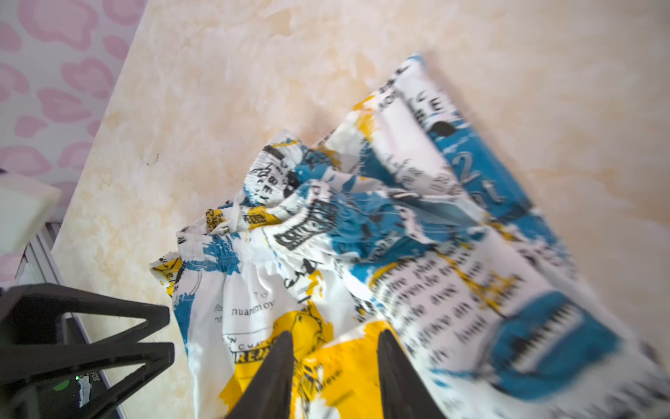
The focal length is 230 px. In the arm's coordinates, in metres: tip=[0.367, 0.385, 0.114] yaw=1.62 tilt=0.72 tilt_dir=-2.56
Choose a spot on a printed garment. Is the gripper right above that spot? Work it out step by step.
Printed garment: at (380, 230)
Going straight down, the gripper lands at: (368, 304)
Error right in the picture ≈ 0.012 m
Error up in the picture ≈ 0.042 m
Picture right, in the arm's axes = (cos(yaw), sin(yaw)) = (cos(1.62), sin(1.62)) = (-0.049, 0.999)
Picture up, in the arm's axes = (-sin(yaw), cos(yaw)) = (-0.999, -0.049)
Move = error right × picture right + error up × picture up = 0.012 × (-0.049, 0.999) + 0.042 × (-0.999, -0.049) = (-0.043, 0.010) m
Target = tip + move = (0.367, 0.385) + (-0.043, 0.010) = (0.324, 0.395) m
Length of the move = √((-0.043)² + 0.010²) = 0.044 m
Lined up (within 0.02 m)? 0.044 ≥ 0.02, so no
